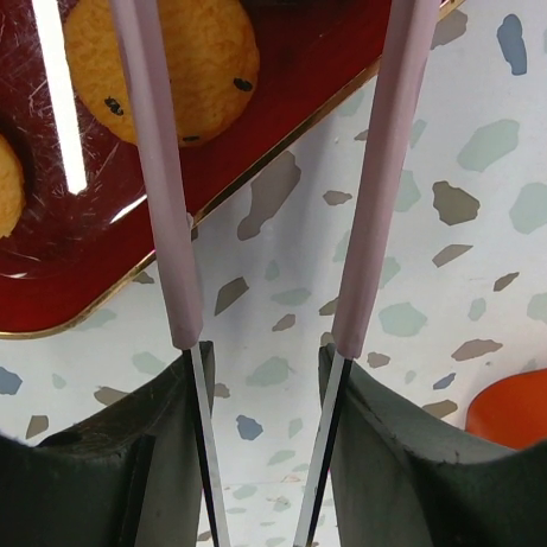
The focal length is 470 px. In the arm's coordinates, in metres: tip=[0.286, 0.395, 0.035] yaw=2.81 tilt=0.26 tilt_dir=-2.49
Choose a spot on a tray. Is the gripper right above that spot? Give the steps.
Tray: pixel (36, 291)
Going straight down, the gripper lands at: (257, 306)
Gap right in the picture ~ -0.069 m
Gap up in the picture ~ 0.020 m
Picture right, in the arm's axes = (cos(yaw), sin(yaw)) = (cos(2.81), sin(2.81)) = (-0.946, 0.326)
Picture up, in the arm's axes = (-sin(yaw), cos(yaw)) = (-0.326, -0.946)
Move = gap right * picture right + gap up * picture up = -0.069 * (-0.946, 0.326) + 0.020 * (-0.326, -0.946) = (0.059, -0.041) m
Target = tip + move = (0.286, 0.395) + (0.059, -0.041) = (0.345, 0.354) m
Length of the move = sqrt(0.059**2 + (-0.041)**2) = 0.072 m
Lined up (within 0.02 m)? 0.072 >= 0.02, so no
